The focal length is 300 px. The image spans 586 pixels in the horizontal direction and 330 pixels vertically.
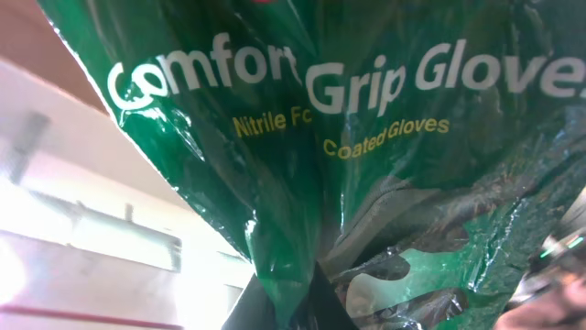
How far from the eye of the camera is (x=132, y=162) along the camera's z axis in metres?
1.922

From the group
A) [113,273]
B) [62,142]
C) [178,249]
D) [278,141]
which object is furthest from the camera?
[178,249]

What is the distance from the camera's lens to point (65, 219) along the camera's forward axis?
1825mm

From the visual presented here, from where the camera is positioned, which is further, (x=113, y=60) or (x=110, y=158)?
(x=110, y=158)

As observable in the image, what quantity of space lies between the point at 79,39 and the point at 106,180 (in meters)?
2.115

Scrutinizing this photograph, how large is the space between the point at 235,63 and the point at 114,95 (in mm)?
34

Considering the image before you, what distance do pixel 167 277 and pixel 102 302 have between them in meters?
0.429

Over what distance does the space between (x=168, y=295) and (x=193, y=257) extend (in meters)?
0.332

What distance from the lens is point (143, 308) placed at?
2152 millimetres

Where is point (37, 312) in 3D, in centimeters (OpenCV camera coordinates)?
(-153.2, 89.6, 178.3)

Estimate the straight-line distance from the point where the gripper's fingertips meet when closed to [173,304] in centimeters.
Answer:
259.4

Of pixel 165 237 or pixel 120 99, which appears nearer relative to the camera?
pixel 120 99

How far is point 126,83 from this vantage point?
0.252 feet

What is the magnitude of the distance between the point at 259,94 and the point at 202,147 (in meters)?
0.021

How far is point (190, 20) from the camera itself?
0.070 metres

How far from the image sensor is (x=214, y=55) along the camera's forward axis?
7.4 cm

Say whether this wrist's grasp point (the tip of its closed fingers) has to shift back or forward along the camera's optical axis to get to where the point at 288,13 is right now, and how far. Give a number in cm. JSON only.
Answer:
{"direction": "back", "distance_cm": 2.5}

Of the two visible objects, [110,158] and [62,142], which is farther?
[110,158]

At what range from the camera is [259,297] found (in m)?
0.068

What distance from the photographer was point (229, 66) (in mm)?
75

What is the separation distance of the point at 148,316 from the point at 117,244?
2.024 ft

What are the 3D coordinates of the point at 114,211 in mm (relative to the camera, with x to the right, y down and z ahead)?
(-1153, 311, 1940)

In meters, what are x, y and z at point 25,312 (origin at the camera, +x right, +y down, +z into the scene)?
(-1.572, 0.878, 1.749)

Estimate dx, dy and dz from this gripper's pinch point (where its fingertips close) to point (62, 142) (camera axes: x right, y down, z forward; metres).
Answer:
(-1.312, -0.158, 1.601)

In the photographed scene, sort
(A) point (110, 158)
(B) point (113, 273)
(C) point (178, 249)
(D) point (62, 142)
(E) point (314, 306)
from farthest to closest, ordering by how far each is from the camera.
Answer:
(C) point (178, 249) → (B) point (113, 273) → (A) point (110, 158) → (D) point (62, 142) → (E) point (314, 306)

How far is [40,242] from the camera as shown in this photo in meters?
1.774

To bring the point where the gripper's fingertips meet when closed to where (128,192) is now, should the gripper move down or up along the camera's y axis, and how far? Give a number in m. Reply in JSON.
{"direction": "down", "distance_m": 0.152}
